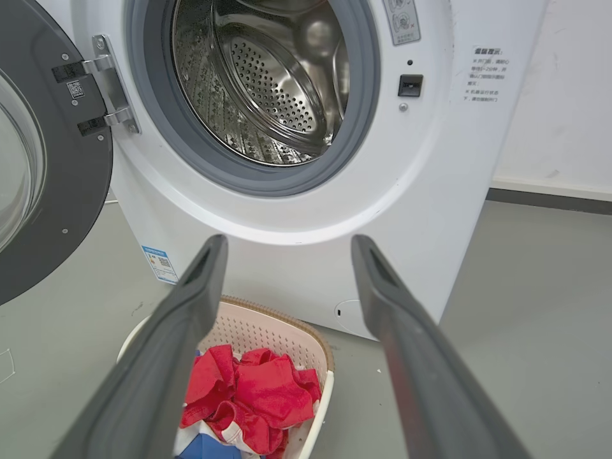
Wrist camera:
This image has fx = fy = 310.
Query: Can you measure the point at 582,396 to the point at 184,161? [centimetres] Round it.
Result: 78
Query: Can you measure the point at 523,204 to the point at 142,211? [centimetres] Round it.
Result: 103
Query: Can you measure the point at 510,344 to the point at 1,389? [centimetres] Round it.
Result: 101
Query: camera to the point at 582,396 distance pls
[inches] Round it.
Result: 22
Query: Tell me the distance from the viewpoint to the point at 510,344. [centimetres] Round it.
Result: 63
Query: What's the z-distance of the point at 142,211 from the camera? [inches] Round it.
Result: 23
